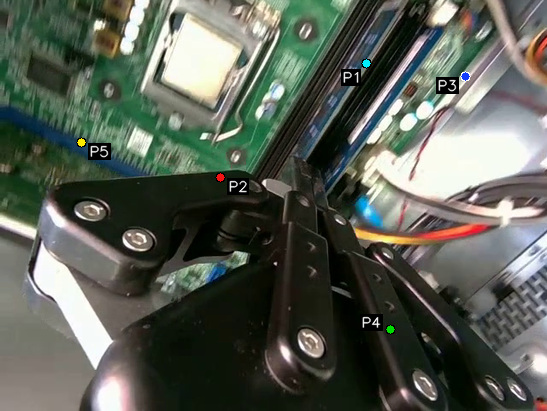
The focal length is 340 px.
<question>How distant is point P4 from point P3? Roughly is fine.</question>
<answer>The direct distance between point P3 and point P4 works out to 6 inches.</answer>
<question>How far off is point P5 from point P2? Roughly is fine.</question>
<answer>Measured in 3D, the distance from point P2 to point P5 is 5 inches.</answer>
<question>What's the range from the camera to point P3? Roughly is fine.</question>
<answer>The distance between the lens and point P3 is 7 inches.</answer>
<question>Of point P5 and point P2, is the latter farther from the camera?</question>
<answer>No.</answer>
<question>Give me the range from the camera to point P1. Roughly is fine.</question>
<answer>Looking through the camera, point P1 is about 6 inches away.</answer>
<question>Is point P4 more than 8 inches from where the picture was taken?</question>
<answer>No.</answer>
